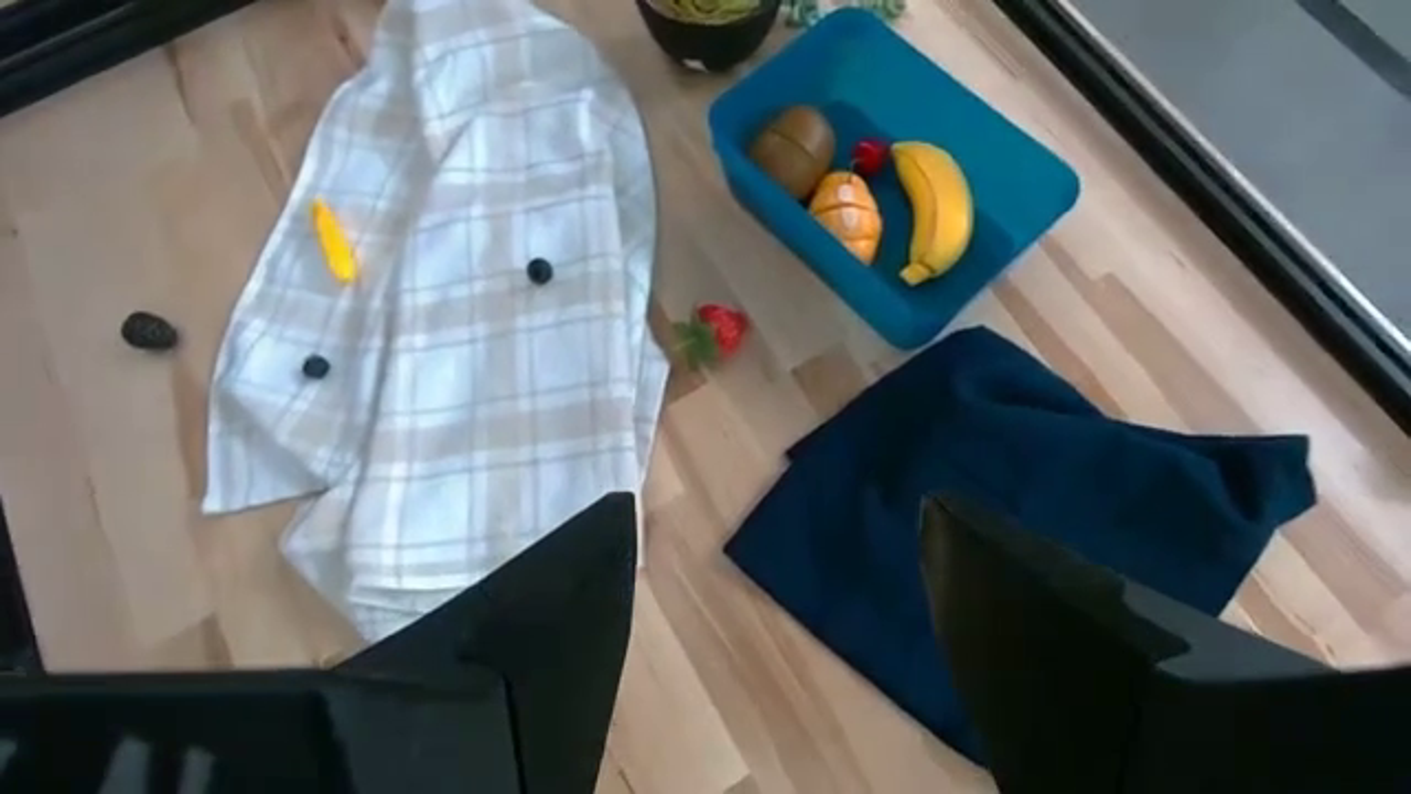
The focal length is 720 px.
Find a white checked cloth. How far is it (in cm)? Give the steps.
Position in the image: (464, 309)
Edges: (342, 609), (594, 50)
Size in the image = √((594 - 342)² + (609 - 50)²) = 613 px
True size ≈ 38.5 cm
Depth = focal length · true size / size in the image = 720 · 38.5 / 613 = 45.2 cm
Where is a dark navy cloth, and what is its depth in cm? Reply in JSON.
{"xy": [1037, 508], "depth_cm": 38.4}
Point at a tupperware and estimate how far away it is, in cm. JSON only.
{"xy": [1004, 210], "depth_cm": 44.4}
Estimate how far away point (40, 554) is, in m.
0.420
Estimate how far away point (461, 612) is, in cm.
6.8
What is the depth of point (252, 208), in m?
0.489
